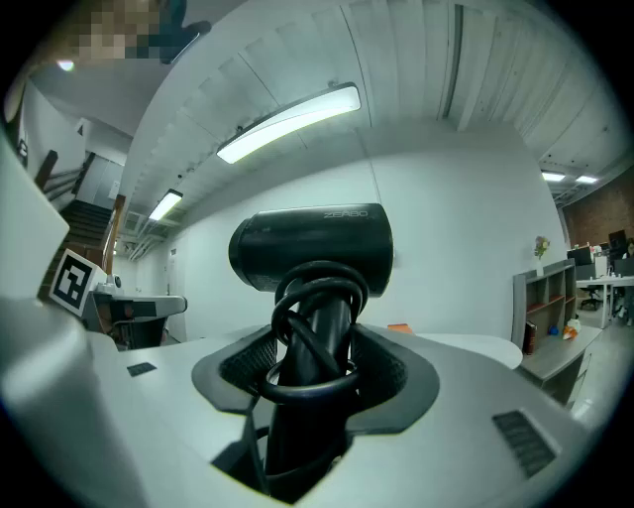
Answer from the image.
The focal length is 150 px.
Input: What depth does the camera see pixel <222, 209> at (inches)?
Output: Approximately 72.8 in
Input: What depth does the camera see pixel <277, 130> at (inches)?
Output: Approximately 35.5 in
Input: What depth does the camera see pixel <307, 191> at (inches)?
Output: Approximately 53.4 in
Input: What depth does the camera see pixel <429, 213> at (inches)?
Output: Approximately 37.0 in
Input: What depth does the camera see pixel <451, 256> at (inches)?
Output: Approximately 33.3 in
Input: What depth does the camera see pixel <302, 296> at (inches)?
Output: Approximately 3.5 in
